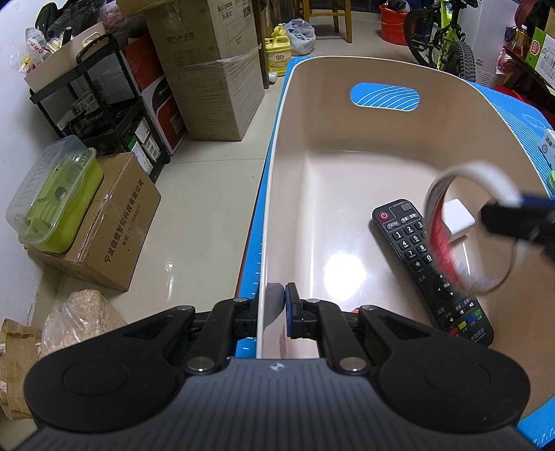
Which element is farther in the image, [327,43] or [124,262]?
[327,43]

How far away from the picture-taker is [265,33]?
1100 millimetres

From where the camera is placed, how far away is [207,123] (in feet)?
3.080

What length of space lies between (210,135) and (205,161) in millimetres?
126

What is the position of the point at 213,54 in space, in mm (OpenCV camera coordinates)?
(-204, -551, 674)

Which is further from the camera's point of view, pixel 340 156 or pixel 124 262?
pixel 124 262

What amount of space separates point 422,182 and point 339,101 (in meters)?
0.130

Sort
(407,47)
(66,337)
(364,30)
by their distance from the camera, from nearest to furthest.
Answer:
(66,337), (407,47), (364,30)

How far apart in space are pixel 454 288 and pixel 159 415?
22.3cm

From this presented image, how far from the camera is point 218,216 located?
2.673 feet

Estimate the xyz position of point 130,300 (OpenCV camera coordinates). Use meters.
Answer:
(-0.449, 0.221, 0.681)

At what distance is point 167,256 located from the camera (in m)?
0.753

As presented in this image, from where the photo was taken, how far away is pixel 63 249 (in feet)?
1.699

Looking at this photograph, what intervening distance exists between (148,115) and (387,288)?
37.27 inches

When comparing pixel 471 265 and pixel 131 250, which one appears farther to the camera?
pixel 131 250

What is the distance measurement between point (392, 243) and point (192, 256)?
0.648 m

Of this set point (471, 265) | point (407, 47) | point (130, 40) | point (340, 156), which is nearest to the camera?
point (471, 265)

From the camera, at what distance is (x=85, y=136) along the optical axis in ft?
2.272

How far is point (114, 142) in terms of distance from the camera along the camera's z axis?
0.698 metres

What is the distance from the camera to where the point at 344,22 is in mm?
1743

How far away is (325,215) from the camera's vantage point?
24.8cm

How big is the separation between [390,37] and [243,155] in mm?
1677

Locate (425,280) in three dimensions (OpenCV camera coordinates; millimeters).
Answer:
(123, 43, 187)
